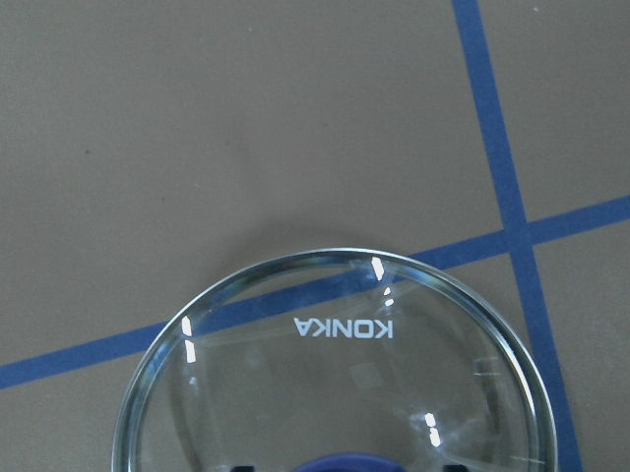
1. I need to know: is pixel 423,171 over 0.37 metres from the camera? (yes/no)
no
2. Taking depth into account, what's the distance between pixel 423,171 and pixel 121,432, in m?
roughly 0.172 metres
3. Pixel 544,309 is how far from the camera, in m?
I'd say 0.201 metres.
4. Pixel 609,271 to pixel 560,290, how far, in m?
Approximately 0.023 metres.
5. Work out how far pixel 585,224 is from the camera's viewpoint. (Unit: m)
0.197 metres or so.
